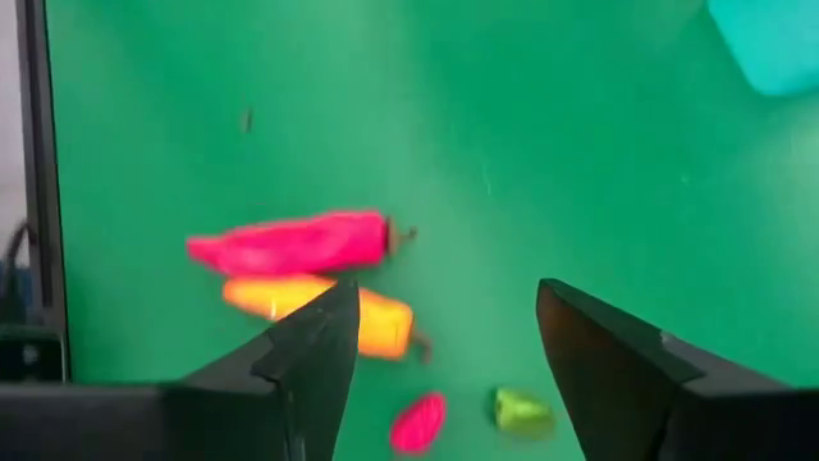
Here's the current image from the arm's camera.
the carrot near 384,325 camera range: 25.7cm
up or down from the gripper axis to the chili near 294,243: Down
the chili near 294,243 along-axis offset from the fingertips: 15.1cm
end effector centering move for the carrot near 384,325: Left 2.5cm, down 9.0cm
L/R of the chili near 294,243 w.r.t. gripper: Left
